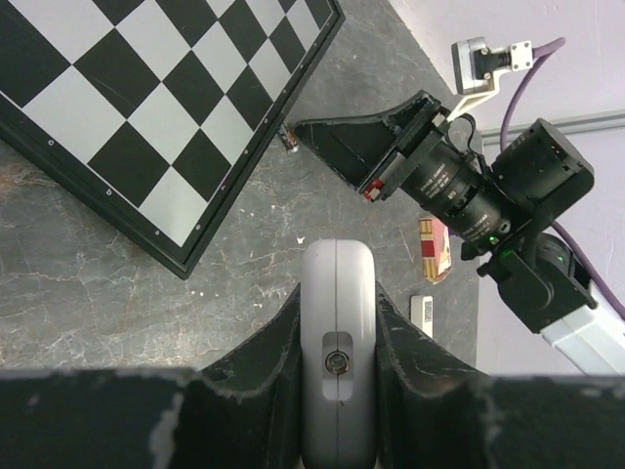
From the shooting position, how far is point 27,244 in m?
0.223

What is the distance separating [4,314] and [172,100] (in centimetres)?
14.6

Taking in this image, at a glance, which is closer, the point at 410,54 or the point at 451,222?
the point at 451,222

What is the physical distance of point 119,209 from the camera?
239 mm

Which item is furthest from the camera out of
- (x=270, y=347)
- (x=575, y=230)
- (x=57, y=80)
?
(x=575, y=230)

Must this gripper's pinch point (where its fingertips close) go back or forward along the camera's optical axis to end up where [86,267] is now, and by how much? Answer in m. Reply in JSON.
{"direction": "forward", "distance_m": 0.097}

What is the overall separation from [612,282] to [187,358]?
0.800 metres

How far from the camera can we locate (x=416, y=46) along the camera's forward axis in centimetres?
63.0

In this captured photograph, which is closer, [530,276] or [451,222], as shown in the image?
[530,276]

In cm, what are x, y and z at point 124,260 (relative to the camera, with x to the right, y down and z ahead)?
(-11.3, 1.6, 26.3)

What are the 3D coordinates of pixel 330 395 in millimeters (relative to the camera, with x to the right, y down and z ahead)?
(3, 29, 75)

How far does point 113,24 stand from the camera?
0.783ft

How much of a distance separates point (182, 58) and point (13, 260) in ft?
0.494

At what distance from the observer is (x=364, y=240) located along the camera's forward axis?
48.8 cm

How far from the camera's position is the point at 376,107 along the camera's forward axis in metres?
0.521

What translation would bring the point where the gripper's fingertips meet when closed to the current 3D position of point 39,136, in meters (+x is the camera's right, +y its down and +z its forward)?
(-0.139, -0.066, 0.061)

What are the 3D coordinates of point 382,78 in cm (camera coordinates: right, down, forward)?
(9.0, -20.0, 53.5)

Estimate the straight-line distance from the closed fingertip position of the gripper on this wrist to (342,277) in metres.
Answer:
0.057

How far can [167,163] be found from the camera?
0.263 metres

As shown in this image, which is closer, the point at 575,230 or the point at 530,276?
the point at 530,276

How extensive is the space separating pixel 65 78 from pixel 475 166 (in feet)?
0.987

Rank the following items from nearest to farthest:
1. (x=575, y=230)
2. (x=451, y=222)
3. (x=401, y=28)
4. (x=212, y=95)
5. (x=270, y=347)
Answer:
(x=270, y=347) < (x=212, y=95) < (x=451, y=222) < (x=401, y=28) < (x=575, y=230)

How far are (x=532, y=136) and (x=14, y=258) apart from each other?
13.72 inches

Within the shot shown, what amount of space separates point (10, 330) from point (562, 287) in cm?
37.2

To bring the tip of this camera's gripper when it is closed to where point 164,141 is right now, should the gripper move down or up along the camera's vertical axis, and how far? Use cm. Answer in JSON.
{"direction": "up", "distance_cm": 7.5}

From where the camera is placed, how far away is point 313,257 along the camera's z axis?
3.78 inches

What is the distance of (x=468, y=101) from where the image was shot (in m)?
0.332
